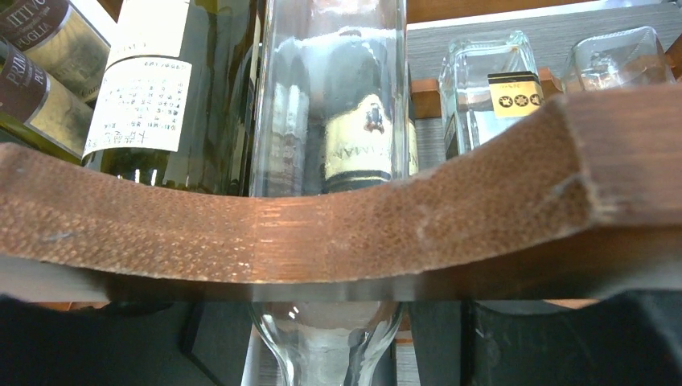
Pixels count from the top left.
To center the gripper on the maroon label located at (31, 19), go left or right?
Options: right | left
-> left
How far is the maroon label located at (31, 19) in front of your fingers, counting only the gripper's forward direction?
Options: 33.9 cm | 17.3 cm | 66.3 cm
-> 17.3 cm
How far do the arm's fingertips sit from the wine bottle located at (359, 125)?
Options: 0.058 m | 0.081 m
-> 0.058 m
